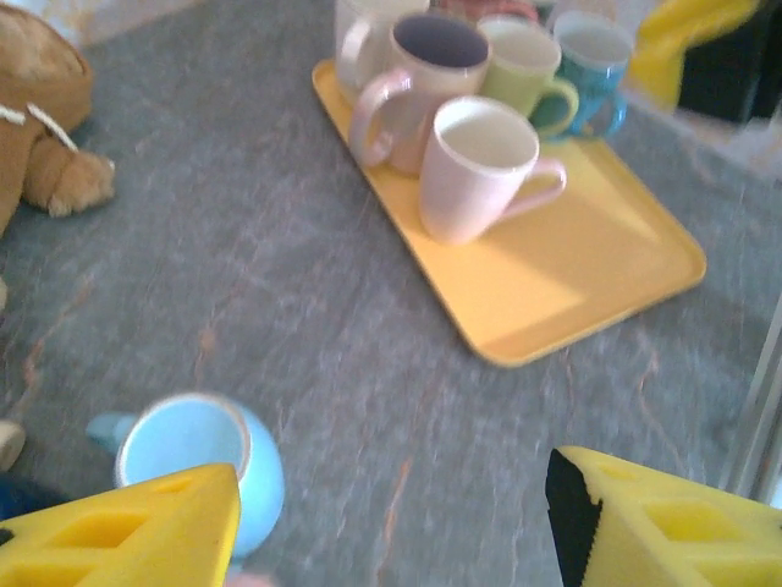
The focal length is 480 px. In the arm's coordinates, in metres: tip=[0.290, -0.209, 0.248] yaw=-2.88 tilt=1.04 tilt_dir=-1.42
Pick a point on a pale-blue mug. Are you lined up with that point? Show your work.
Pale-blue mug: pixel (193, 428)
Spot straight below the gripper: (322, 563)
Offset right in the picture: about -0.068 m
Offset up in the picture: about 0.046 m
Picture right, in the arm's axes = (cos(yaw), sin(yaw)) = (cos(-2.88), sin(-2.88)) = (-0.966, -0.259)
Picture up, in the arm's axes = (-sin(yaw), cos(yaw)) = (0.259, -0.966)
Move = offset right * picture right + offset up * picture up = -0.068 * (-0.966, -0.259) + 0.046 * (0.259, -0.966) = (0.078, -0.027) m
Target = tip + move = (0.290, -0.209) + (0.078, -0.027) = (0.368, -0.236) m
Length of the move = sqrt(0.078^2 + (-0.027)^2) = 0.083 m
Lined up (within 0.02 m)? 0.083 >= 0.02, so no
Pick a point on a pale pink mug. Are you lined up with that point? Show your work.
Pale pink mug: pixel (482, 153)
Spot straight below the gripper: (322, 563)
Offset right in the picture: about 0.106 m
Offset up in the picture: about 0.295 m
Picture right, in the arm's axes = (cos(yaw), sin(yaw)) = (cos(-2.88), sin(-2.88)) = (-0.966, -0.259)
Picture up, in the arm's axes = (-sin(yaw), cos(yaw)) = (0.259, -0.966)
Move = offset right * picture right + offset up * picture up = 0.106 * (-0.966, -0.259) + 0.295 * (0.259, -0.966) = (-0.026, -0.312) m
Target = tip + move = (0.290, -0.209) + (-0.026, -0.312) = (0.264, -0.521) m
Length of the move = sqrt((-0.026)^2 + (-0.312)^2) = 0.313 m
Lined up (within 0.02 m)? 0.313 >= 0.02, so no
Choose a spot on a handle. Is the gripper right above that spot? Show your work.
Handle: pixel (395, 82)
Spot straight below the gripper: (322, 563)
Offset right in the picture: about 0.026 m
Offset up in the picture: about 0.319 m
Picture right, in the arm's axes = (cos(yaw), sin(yaw)) = (cos(-2.88), sin(-2.88)) = (-0.966, -0.259)
Picture up, in the arm's axes = (-sin(yaw), cos(yaw)) = (0.259, -0.966)
Move = offset right * picture right + offset up * picture up = 0.026 * (-0.966, -0.259) + 0.319 * (0.259, -0.966) = (0.058, -0.315) m
Target = tip + move = (0.290, -0.209) + (0.058, -0.315) = (0.348, -0.524) m
Length of the move = sqrt(0.058^2 + (-0.315)^2) = 0.320 m
Lined up (within 0.02 m)? 0.320 >= 0.02, so no
